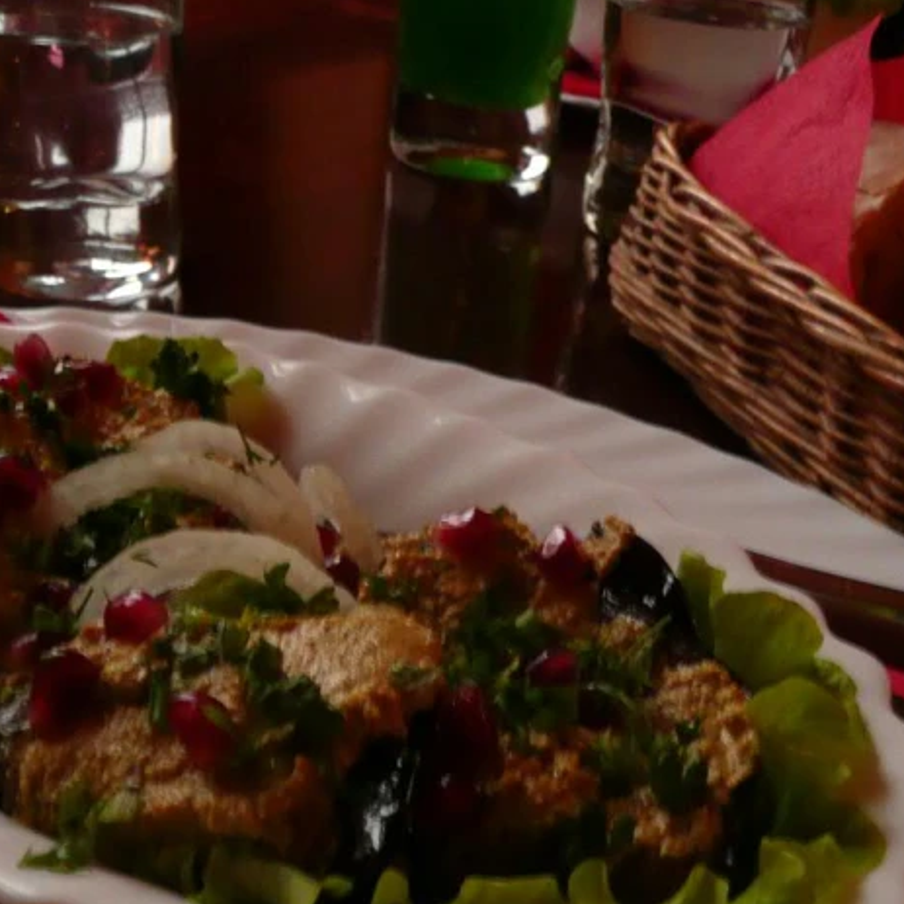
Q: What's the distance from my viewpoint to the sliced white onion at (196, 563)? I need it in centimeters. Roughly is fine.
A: About 44 cm
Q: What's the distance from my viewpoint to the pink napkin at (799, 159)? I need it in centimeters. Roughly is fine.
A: About 61 cm
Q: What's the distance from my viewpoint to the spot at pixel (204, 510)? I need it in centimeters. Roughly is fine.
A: About 46 cm
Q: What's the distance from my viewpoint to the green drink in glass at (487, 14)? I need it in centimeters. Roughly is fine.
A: About 73 cm
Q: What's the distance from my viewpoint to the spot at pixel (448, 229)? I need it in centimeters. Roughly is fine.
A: About 73 cm
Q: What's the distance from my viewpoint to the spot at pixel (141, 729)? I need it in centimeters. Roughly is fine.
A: About 40 cm
